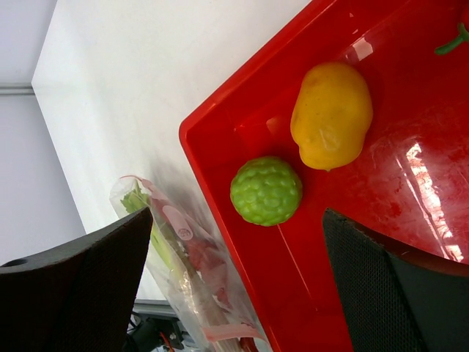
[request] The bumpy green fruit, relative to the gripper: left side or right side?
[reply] right
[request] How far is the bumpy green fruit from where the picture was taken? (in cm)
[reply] about 29.0 centimetres
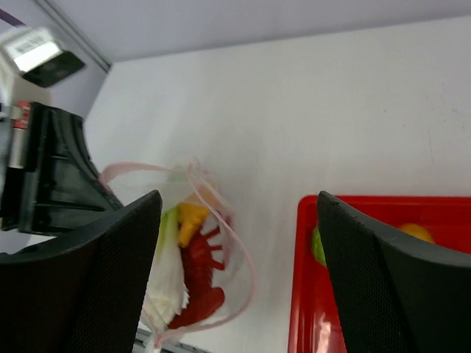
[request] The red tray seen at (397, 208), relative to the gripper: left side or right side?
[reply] right
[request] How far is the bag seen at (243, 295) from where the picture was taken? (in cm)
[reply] about 49.4 centimetres
